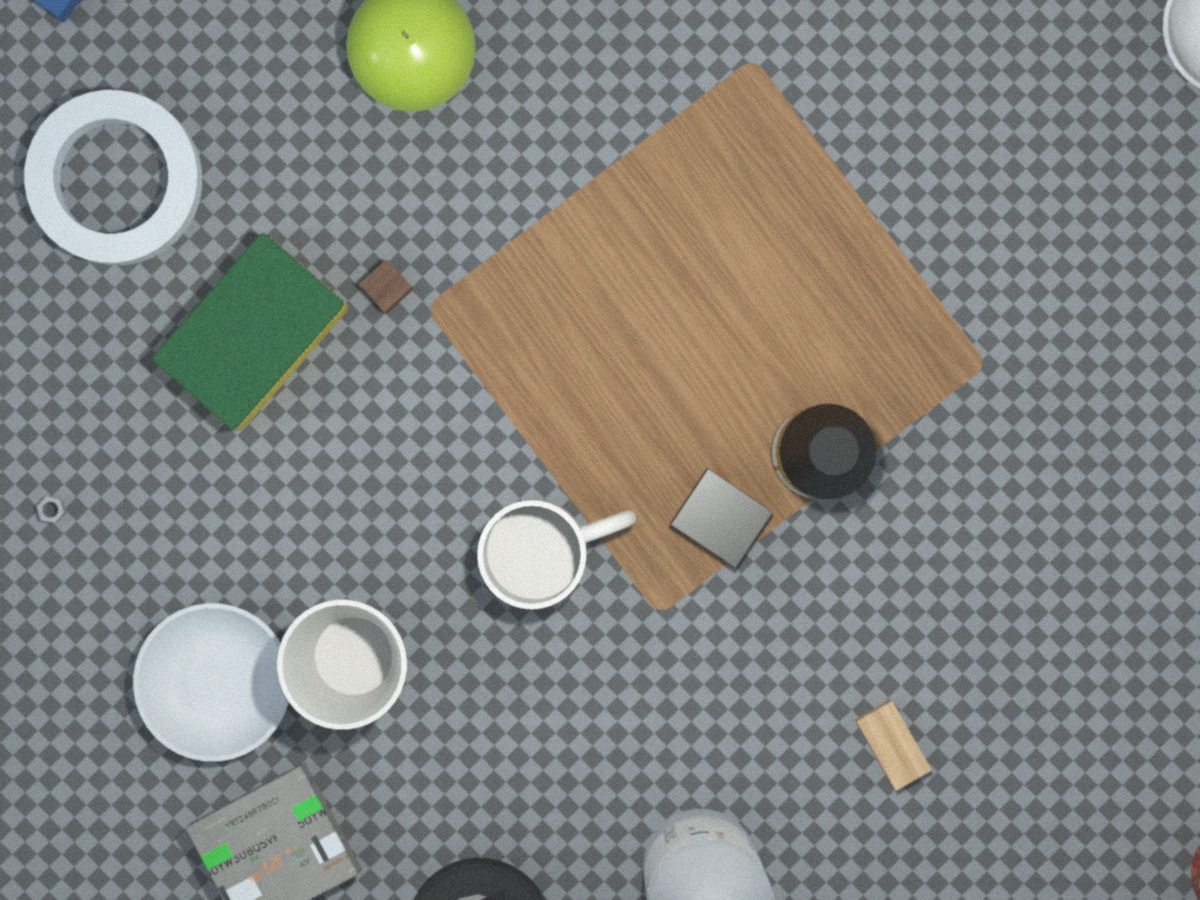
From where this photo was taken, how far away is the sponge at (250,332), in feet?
5.8

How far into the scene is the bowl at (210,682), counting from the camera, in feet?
5.9

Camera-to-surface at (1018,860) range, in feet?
5.9

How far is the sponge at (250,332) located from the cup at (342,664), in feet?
0.7

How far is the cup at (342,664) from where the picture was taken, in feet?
5.9

